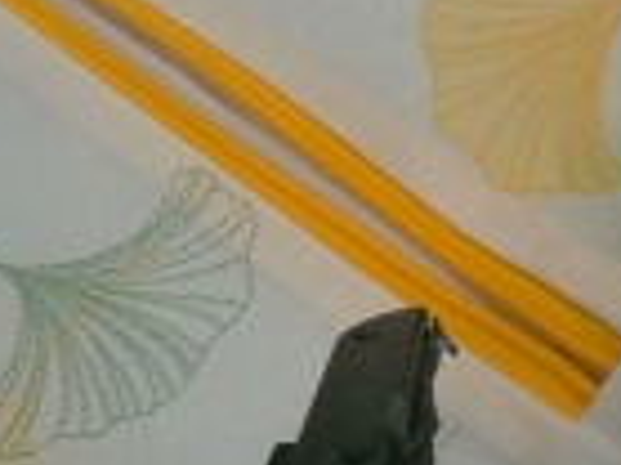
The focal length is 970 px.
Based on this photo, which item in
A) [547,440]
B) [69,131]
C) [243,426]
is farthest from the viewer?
[69,131]

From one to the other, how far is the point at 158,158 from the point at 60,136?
0.02 metres

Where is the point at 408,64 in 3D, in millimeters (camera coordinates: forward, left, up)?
(150, -15, 25)

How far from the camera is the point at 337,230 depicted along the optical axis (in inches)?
5.43

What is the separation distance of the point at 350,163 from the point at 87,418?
0.05 metres

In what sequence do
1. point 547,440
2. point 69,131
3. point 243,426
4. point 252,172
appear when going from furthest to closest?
point 69,131 → point 252,172 → point 243,426 → point 547,440

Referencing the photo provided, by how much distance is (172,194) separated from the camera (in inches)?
6.26

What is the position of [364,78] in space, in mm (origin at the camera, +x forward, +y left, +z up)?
(154, -9, 24)

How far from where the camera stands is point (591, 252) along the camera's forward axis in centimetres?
11.2

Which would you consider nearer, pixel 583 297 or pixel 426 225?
pixel 583 297

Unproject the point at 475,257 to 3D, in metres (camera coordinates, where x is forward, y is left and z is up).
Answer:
(0.122, -0.021, -0.003)

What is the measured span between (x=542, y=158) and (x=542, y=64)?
0.02 metres

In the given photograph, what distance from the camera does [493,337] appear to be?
113mm

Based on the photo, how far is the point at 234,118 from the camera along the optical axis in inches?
6.49

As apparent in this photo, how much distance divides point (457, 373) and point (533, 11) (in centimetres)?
5.7

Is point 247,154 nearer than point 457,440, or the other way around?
point 457,440

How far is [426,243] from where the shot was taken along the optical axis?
12.8cm

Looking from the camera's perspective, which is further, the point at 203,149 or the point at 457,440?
the point at 203,149

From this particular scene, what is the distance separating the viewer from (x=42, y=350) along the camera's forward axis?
0.504 feet

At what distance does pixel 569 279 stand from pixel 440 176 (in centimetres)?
2.8

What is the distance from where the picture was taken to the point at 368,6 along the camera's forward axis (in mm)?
163

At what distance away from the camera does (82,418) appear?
14.2 centimetres
